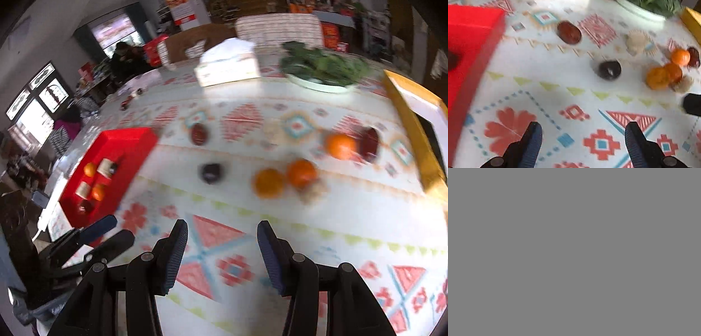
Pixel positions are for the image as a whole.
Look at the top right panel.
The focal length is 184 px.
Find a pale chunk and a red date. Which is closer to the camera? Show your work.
Pale chunk: pixel (636, 42), depth ≈ 28.5 cm
Red date: pixel (569, 32), depth ≈ 24.9 cm
Depths: 24.9 < 28.5
Closer: red date
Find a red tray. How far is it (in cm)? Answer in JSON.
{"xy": [472, 17], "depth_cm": 22.1}
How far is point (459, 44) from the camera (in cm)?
20.1
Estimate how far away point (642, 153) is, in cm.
8.1
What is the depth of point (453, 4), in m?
0.266
